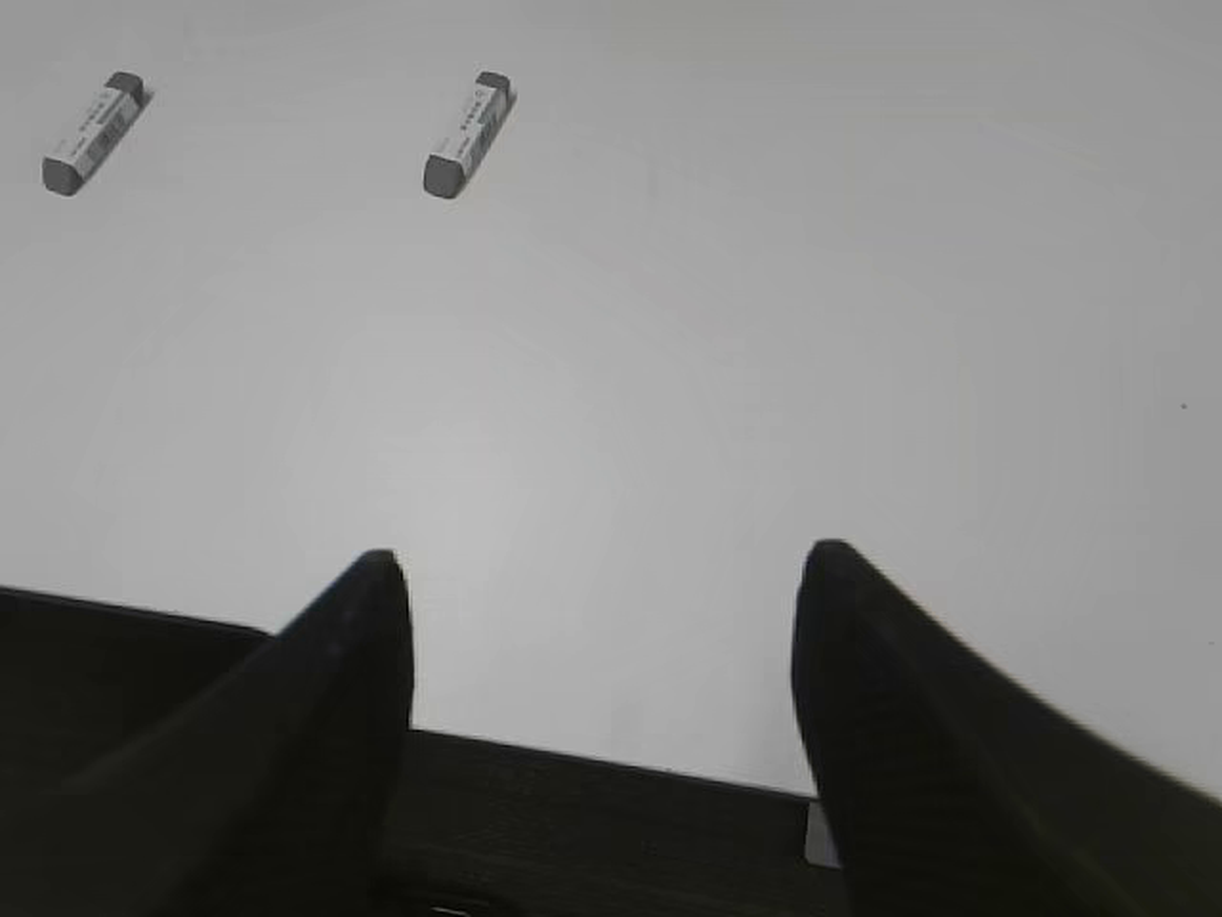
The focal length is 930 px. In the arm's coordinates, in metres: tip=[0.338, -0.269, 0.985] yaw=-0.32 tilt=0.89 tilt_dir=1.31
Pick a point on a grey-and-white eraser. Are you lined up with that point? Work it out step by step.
Grey-and-white eraser: pixel (96, 132)
Going straight down, the gripper lands at: (644, 785)
Offset right in the picture: about -0.233 m
Offset up in the picture: about 0.275 m
Picture right, in the arm's axes = (cos(yaw), sin(yaw)) = (cos(-0.32), sin(-0.32)) = (0.949, -0.315)
Picture up, in the arm's axes = (-sin(yaw), cos(yaw)) = (0.315, 0.949)
Move = offset right * picture right + offset up * picture up = -0.233 * (0.949, -0.315) + 0.275 * (0.315, 0.949) = (-0.134, 0.334) m
New position = tip + move = (0.338, -0.269) + (-0.134, 0.334) = (0.204, 0.065) m
Length of the move = sqrt((-0.134)^2 + 0.334^2) = 0.360 m
Lined up (within 0.02 m)? 0.360 >= 0.02, so no
